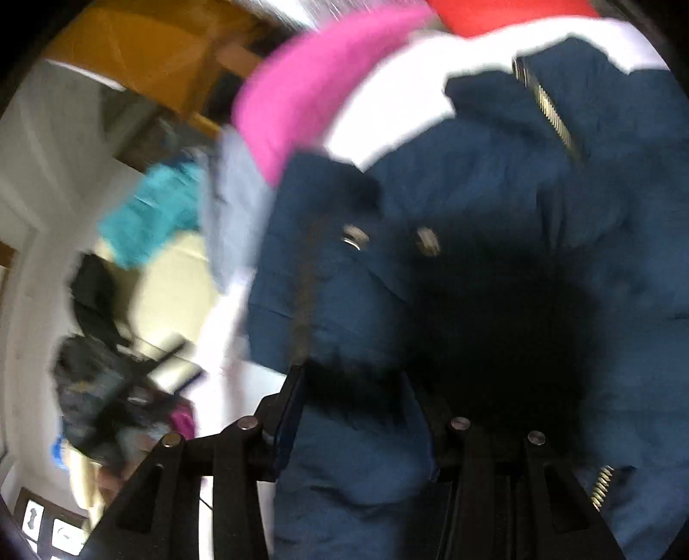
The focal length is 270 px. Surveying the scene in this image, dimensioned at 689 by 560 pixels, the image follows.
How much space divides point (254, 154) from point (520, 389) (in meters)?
0.45

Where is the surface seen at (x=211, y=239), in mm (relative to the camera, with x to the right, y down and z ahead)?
(-328, -151, 562)

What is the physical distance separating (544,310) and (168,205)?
0.87 metres

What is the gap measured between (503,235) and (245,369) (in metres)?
0.35

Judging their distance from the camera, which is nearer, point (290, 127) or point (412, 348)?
point (412, 348)

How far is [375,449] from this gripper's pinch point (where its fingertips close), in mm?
48

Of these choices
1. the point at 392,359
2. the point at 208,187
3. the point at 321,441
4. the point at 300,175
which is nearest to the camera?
the point at 392,359

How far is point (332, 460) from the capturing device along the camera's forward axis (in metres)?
0.15

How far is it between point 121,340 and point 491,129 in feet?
2.61

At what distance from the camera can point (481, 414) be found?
10.4 cm

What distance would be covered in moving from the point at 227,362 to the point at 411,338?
1.273ft

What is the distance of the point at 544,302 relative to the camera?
10.6 cm

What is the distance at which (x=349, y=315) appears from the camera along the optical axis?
123 mm

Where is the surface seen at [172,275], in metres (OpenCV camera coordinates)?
(-0.452, -0.069, 0.570)

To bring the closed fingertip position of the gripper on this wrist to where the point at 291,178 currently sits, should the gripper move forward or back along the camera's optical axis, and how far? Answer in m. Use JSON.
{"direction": "forward", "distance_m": 0.048}

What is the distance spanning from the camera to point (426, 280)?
131 mm

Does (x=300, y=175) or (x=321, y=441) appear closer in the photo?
(x=321, y=441)

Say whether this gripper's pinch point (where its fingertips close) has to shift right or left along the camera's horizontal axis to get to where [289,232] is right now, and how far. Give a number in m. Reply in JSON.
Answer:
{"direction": "left", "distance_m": 0.039}

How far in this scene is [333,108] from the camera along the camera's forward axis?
0.35 meters

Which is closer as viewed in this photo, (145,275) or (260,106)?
(260,106)

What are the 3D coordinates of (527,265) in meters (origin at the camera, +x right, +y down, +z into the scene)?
(0.095, -0.020, 0.117)

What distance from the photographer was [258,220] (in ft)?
1.67

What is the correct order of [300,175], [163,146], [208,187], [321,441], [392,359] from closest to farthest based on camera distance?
1. [392,359]
2. [321,441]
3. [300,175]
4. [208,187]
5. [163,146]

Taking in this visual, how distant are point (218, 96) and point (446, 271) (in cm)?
97.0

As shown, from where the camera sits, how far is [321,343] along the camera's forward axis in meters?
0.12

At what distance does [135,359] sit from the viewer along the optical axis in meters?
0.17

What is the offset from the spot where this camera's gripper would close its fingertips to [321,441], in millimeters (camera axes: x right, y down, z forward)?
(-19, 54, 27)
